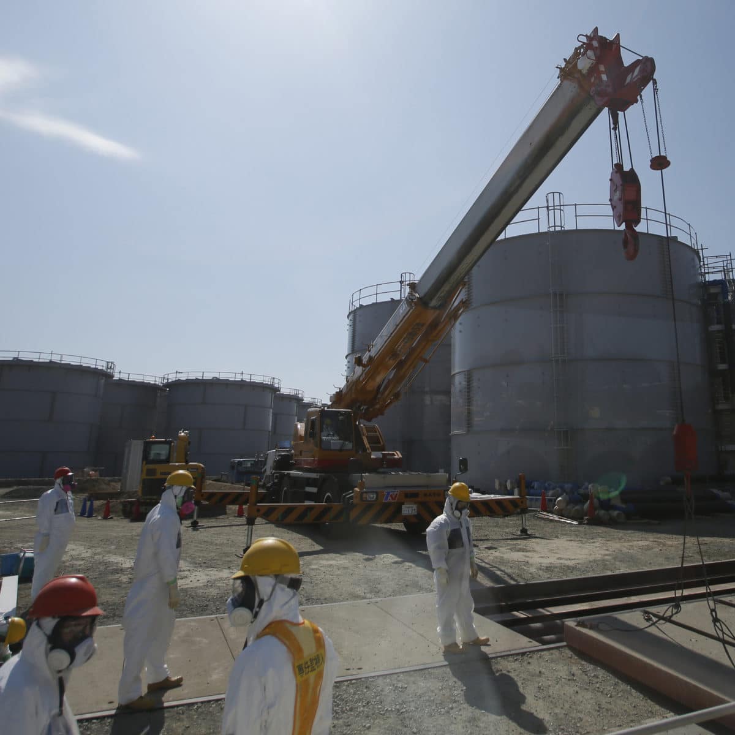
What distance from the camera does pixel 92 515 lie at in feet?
52.2

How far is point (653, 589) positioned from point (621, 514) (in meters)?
6.84

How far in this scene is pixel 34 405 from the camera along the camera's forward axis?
1174 inches

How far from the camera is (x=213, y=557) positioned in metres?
9.18

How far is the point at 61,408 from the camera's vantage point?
30.5m

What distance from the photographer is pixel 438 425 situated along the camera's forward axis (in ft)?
82.3

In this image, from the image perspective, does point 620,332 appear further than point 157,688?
Yes

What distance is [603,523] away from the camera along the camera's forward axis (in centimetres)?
1369

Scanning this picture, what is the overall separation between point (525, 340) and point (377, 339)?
7.21 metres

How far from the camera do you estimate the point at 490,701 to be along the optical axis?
13.1 feet

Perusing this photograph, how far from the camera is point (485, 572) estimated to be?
8117 mm

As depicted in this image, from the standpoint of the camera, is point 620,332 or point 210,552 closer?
point 210,552

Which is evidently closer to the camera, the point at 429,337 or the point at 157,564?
the point at 157,564

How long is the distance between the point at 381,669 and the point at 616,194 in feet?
18.6

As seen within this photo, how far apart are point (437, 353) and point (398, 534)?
49.3 ft

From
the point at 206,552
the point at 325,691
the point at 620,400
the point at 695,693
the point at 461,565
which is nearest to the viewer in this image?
the point at 325,691

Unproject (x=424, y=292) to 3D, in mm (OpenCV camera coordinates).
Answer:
(1086, -1438, 10188)

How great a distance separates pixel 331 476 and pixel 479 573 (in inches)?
170

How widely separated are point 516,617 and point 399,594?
1530mm

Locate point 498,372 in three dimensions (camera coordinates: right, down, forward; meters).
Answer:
(4.43, 0.18, 18.02)

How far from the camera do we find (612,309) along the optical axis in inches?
669

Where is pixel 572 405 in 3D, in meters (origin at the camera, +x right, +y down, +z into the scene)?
(6.42, 1.18, 16.61)

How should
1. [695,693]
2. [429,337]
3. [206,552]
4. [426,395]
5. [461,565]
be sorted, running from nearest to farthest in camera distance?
[695,693]
[461,565]
[206,552]
[429,337]
[426,395]
